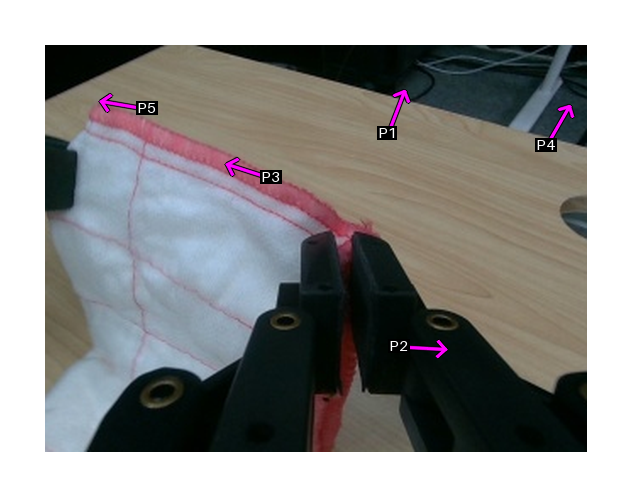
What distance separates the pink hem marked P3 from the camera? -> It's about 11.5 cm away.
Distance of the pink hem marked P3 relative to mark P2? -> Roughly 8.4 cm in a straight line.
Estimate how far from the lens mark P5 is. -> 41.7 cm from the camera.
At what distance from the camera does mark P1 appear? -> I'd estimate 162.8 cm.
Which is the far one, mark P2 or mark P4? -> That would be mark P4.
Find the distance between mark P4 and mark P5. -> It's about 170.5 cm.
